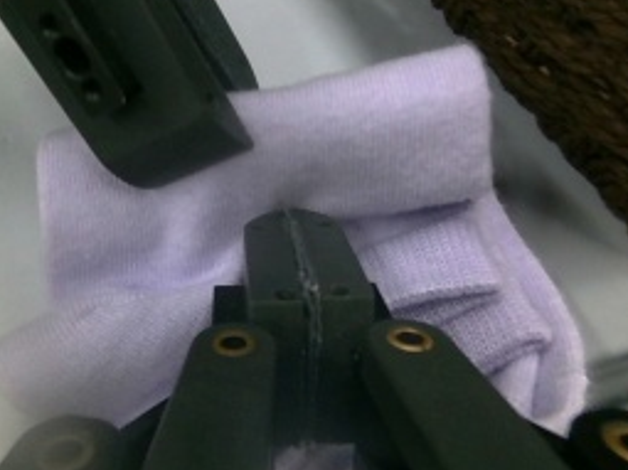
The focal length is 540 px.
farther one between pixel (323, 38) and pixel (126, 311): pixel (323, 38)
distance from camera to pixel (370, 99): 0.085 metres
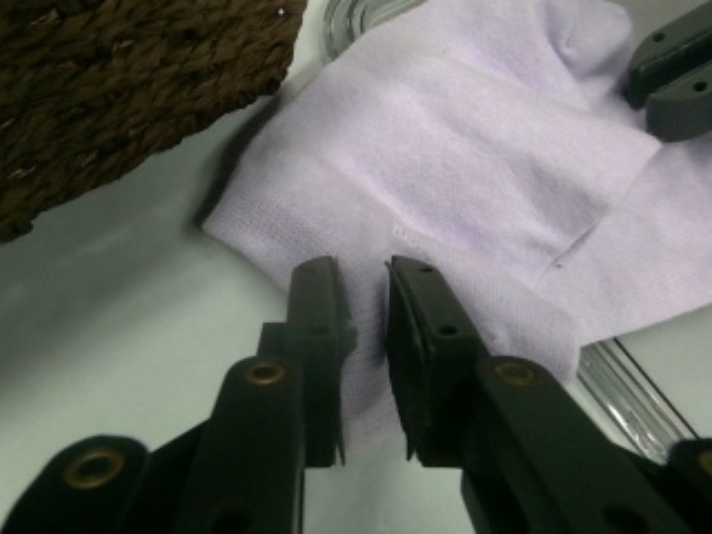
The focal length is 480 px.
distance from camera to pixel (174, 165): 0.124 metres
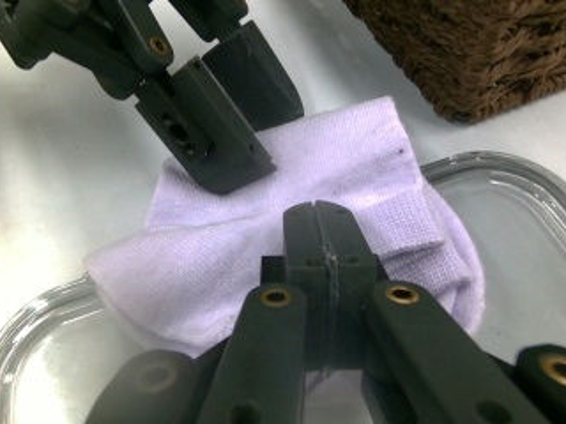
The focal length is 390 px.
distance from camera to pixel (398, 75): 0.169 metres
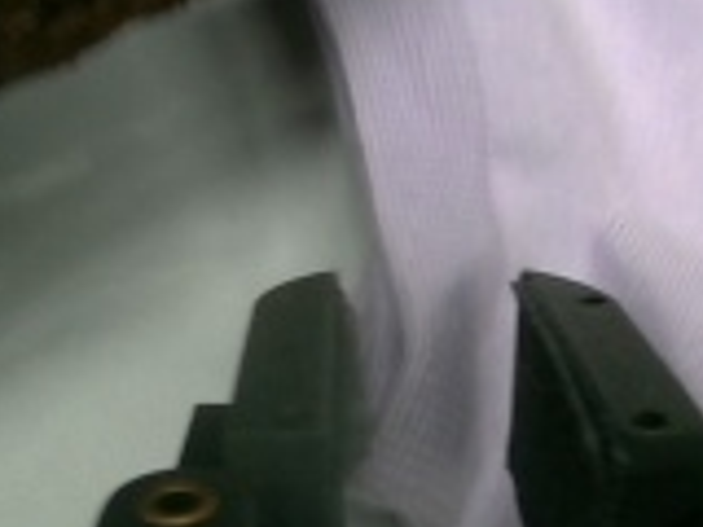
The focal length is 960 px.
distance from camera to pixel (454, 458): 0.101 metres
